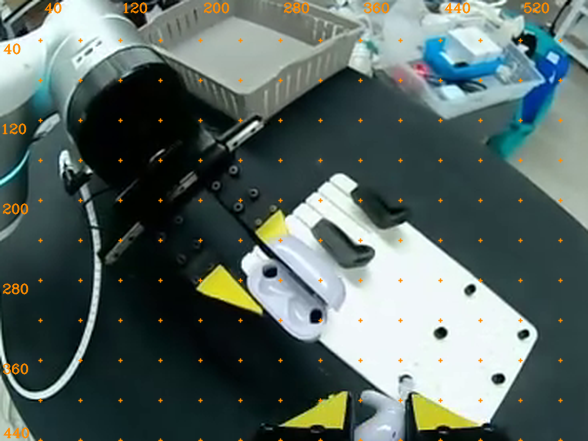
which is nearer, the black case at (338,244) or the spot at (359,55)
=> The black case at (338,244) sits closer.
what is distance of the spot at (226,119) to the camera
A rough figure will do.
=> About 46 cm.
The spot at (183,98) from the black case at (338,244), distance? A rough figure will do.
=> They're about 20 cm apart.
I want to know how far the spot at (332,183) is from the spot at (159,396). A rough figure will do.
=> They're about 30 cm apart.
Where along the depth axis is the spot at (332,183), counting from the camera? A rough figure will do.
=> The depth is 39 cm.
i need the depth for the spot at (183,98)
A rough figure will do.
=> It's roughly 18 cm from the lens.
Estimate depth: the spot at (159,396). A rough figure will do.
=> About 29 cm from the camera.
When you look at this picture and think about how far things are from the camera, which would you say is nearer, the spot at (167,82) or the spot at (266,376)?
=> The nearer one is the spot at (167,82).
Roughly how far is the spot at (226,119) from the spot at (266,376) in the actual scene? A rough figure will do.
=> Around 34 cm.
